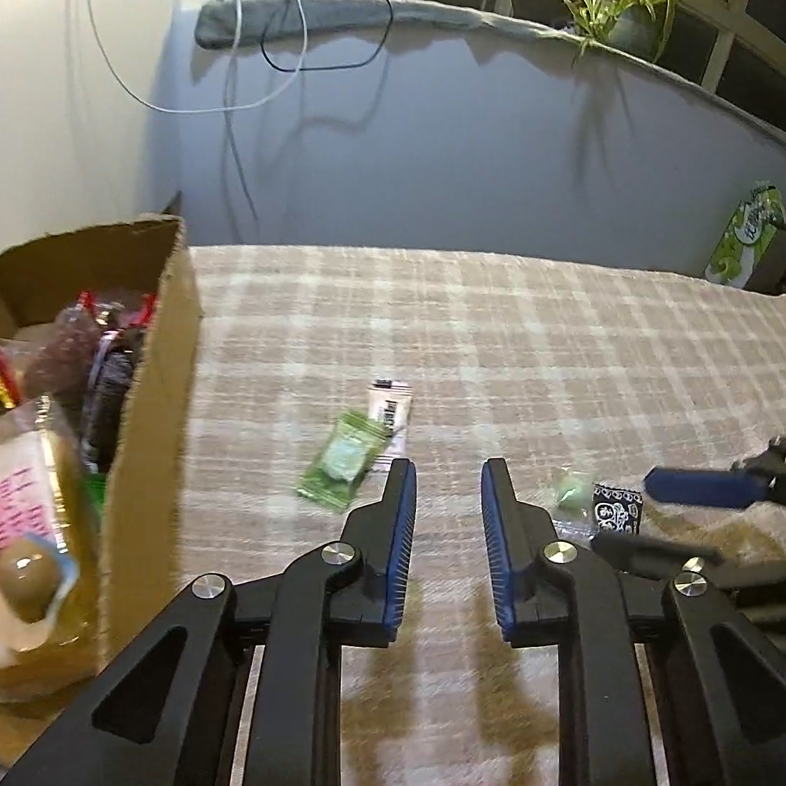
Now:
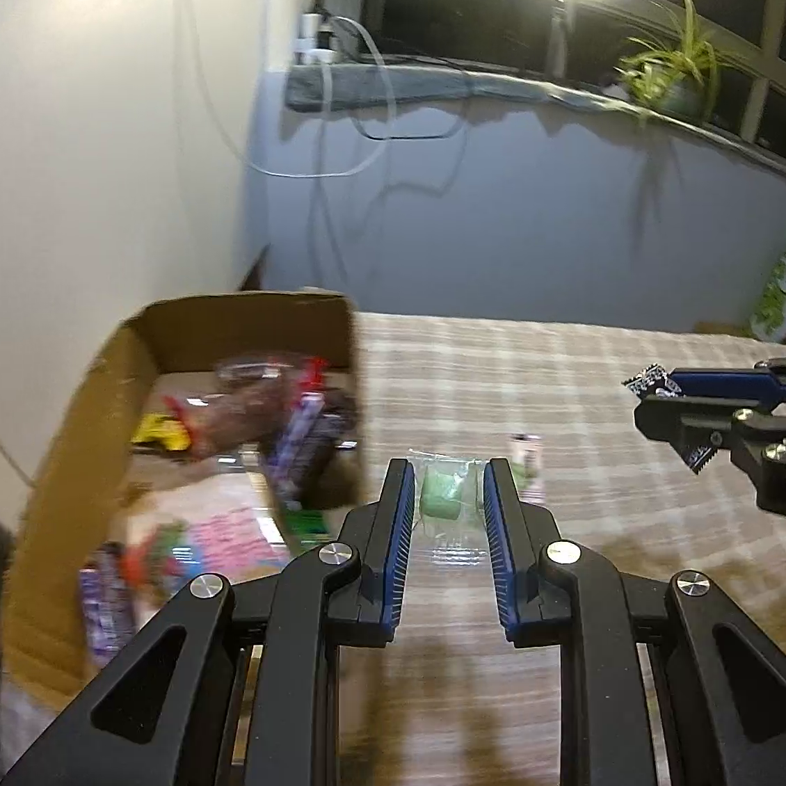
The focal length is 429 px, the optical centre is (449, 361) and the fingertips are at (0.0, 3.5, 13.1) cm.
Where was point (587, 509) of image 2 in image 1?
[467, 481]
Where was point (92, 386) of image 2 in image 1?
out of view
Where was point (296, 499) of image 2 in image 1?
[93, 460]
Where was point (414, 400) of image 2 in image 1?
[261, 341]
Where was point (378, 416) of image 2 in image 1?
[215, 360]
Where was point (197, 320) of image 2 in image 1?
[45, 264]
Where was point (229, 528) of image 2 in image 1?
[12, 494]
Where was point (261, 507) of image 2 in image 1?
[44, 468]
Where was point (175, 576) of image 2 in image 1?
out of view
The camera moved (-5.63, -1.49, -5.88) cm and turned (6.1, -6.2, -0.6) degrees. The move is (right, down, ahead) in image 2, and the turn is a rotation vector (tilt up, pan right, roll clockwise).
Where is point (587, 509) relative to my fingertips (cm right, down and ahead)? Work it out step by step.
Same point in image 1: (467, 481)
Lens distortion: too large to triangulate
Depth ≈ 24.0 cm
Right of the camera ≈ 8.4 cm
Down from the camera ≈ 9.0 cm
From the fingertips = (right, down, depth) - fingertips = (8.4, 9.0, 24.0) - (0.0, 3.5, 13.1) = (8.4, 5.5, 10.9) cm
Between the fingers? no
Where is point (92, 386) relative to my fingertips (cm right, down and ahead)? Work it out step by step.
Same point in image 1: out of view, so can't triangulate
Depth ≈ 19.2 cm
Right of the camera ≈ -21.5 cm
Down from the camera ≈ 1.5 cm
From the fingertips = (right, down, depth) - fingertips = (-21.5, 1.5, 19.2) - (0.0, 3.5, 13.1) = (-21.5, -2.0, 6.1) cm
Between the fingers? no
